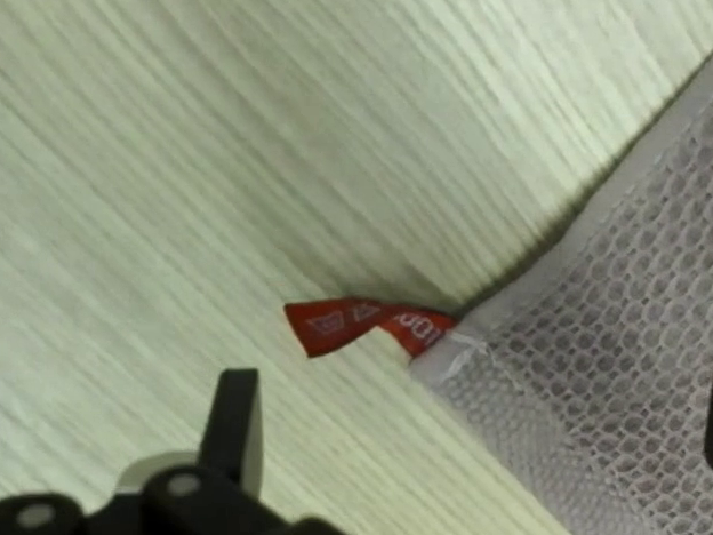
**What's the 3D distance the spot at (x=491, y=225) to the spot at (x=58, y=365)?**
4.1 inches

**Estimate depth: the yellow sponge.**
I'd need a view that shows the yellow sponge, and this one doesn't.

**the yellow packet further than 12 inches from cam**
I can't spot any yellow packet.

